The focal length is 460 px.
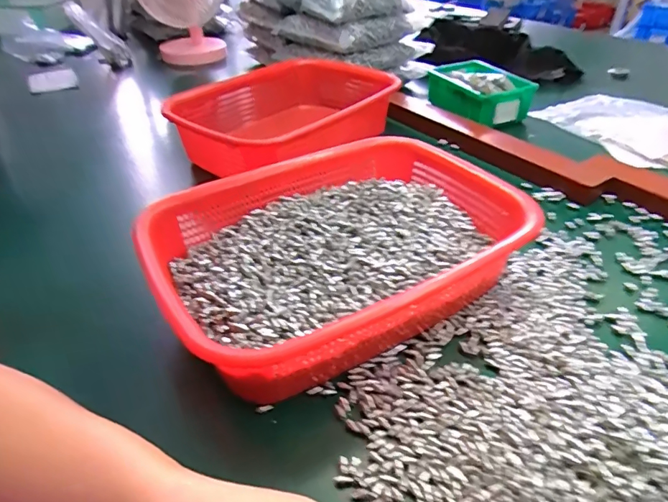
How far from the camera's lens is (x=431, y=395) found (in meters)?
0.30

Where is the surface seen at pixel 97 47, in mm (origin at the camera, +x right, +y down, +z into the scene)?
(-476, -408, 916)

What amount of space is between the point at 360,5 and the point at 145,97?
1.699 feet

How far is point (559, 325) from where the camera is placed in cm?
34.9

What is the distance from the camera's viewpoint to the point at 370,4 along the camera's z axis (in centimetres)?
71.3

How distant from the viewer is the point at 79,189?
3.234 ft

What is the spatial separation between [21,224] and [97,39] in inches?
22.15

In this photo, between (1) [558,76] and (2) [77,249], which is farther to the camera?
(2) [77,249]

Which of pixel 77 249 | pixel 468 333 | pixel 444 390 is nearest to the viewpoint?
pixel 444 390

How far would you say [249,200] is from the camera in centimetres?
41.3

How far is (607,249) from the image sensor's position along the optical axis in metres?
0.43

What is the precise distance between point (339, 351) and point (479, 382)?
0.330ft

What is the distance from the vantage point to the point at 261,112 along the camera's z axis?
2.307ft

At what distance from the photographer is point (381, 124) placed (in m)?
0.65

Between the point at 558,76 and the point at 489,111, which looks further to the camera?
the point at 558,76

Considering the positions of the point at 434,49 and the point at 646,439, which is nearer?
the point at 646,439

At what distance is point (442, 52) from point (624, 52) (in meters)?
0.42

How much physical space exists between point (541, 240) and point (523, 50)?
0.56 meters

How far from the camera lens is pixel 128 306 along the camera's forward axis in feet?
4.20

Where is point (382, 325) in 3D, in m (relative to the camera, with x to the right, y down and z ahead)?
(0.032, 0.049, 0.299)

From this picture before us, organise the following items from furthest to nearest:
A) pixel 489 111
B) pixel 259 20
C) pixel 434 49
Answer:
pixel 259 20, pixel 434 49, pixel 489 111

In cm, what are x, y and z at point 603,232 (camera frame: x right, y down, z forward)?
(26.7, -1.8, 45.1)

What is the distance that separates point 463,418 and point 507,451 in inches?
1.23
